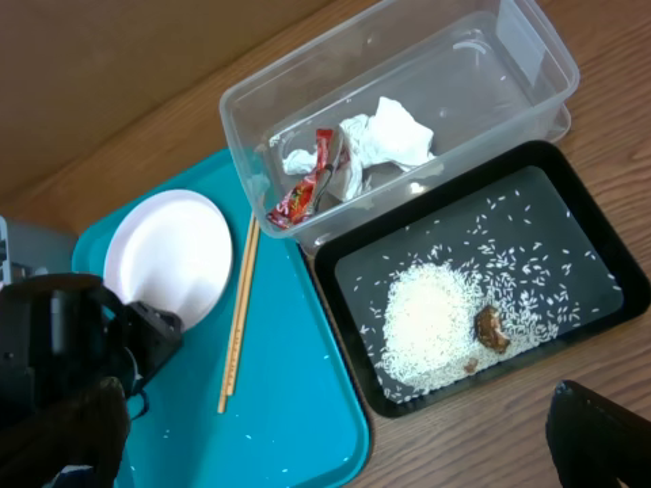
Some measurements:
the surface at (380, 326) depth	47 cm
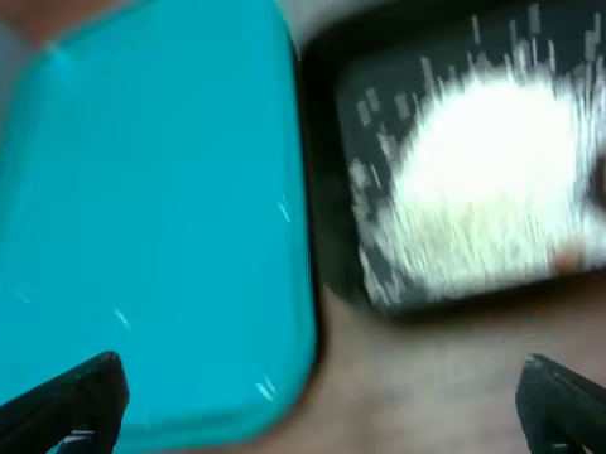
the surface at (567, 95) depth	21 cm
